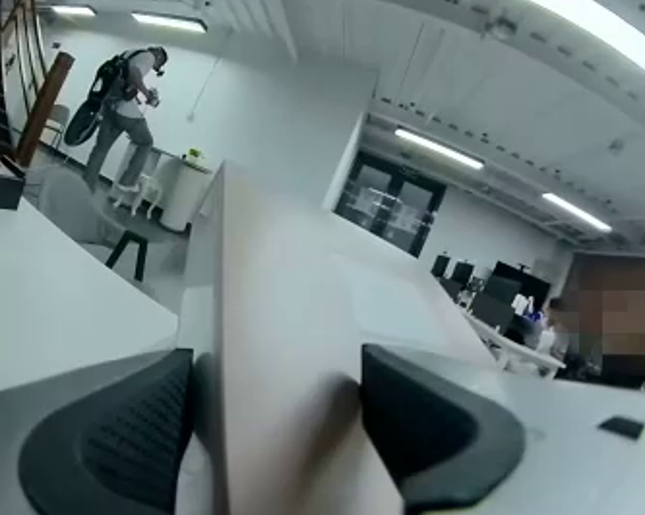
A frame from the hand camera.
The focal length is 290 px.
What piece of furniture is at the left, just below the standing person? A grey chair
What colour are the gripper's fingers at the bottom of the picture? Black and dark grey
What's the distance to the point at (x=409, y=204) from the camera position? (in meters) Format: JSON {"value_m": 5.06}
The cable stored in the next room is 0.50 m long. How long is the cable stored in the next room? 0.50 m
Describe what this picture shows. A tilted view of an office with white desks, a grey chair, ceiling lights, monitors in the background and a person wearing a backpack at the upper left, with two dark gripper fingers in the foreground.
